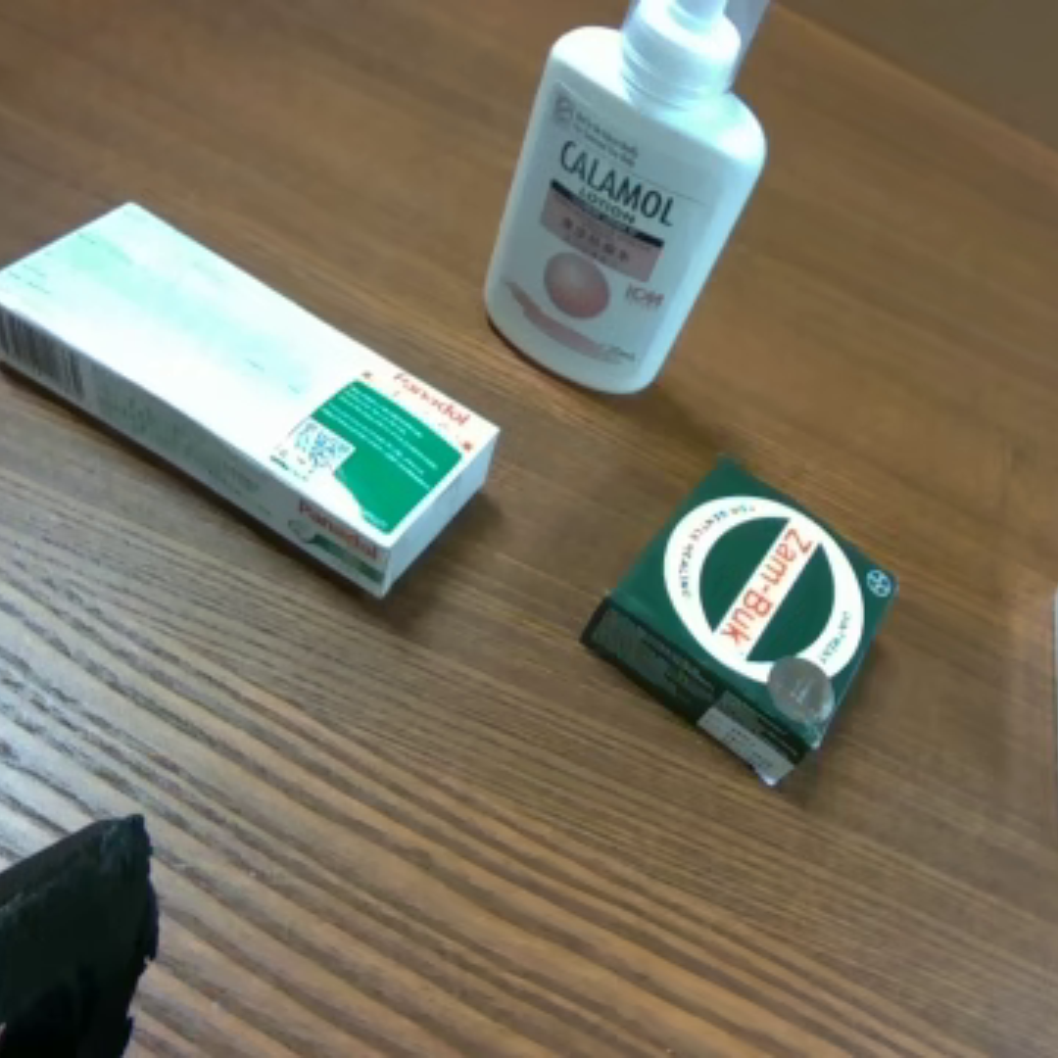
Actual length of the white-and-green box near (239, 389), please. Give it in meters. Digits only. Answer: 0.122
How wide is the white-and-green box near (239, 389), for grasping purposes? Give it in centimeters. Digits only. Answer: 5.2
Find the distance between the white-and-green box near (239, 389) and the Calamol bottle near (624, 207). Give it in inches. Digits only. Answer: 4.3
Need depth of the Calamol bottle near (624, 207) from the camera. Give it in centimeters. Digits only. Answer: 25.4
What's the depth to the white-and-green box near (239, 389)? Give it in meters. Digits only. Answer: 0.228
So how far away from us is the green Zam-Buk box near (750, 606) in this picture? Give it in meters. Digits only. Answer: 0.243
